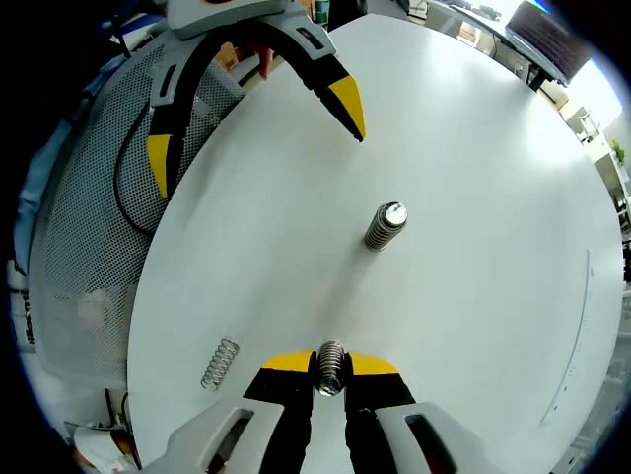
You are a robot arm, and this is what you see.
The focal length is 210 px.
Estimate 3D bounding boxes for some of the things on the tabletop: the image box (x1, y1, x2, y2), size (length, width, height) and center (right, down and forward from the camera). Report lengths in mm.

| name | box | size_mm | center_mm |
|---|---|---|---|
| silver coil spring | [364, 202, 406, 252] | [15, 14, 56] | [39, -3, 123] |

